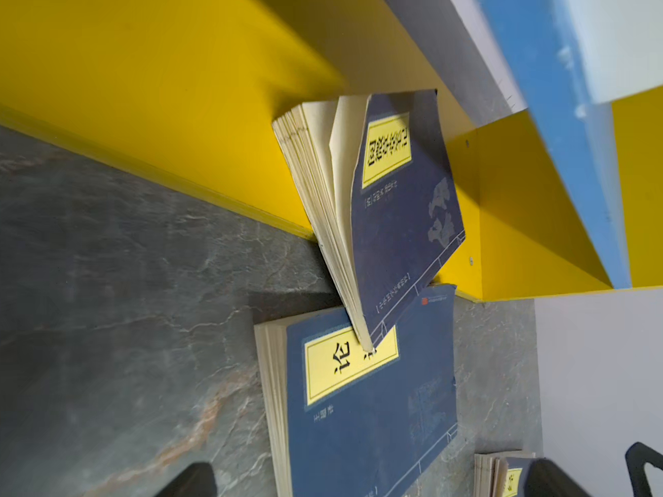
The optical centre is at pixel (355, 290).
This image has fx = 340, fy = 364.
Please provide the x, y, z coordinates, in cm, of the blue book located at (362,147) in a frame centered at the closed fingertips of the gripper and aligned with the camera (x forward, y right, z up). (9.1, 0.0, 12.3)
